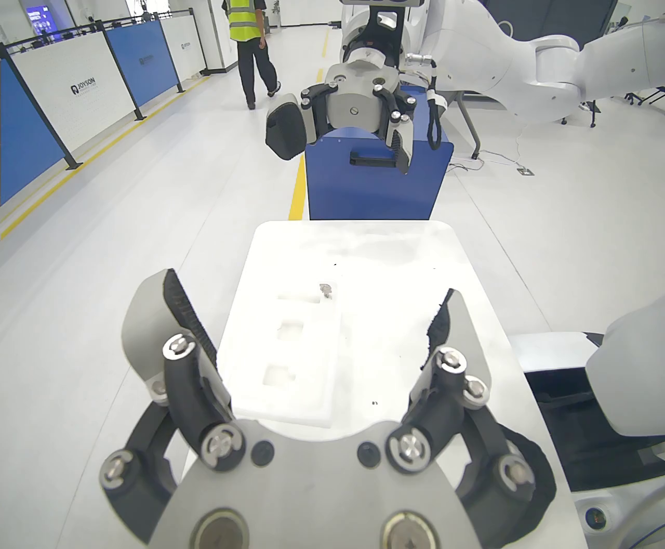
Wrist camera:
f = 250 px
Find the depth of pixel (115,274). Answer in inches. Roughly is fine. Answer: 58
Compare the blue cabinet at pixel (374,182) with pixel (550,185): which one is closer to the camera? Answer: blue cabinet at pixel (374,182)
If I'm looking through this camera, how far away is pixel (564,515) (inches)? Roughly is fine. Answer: 12
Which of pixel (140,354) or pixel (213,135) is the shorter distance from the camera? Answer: pixel (140,354)
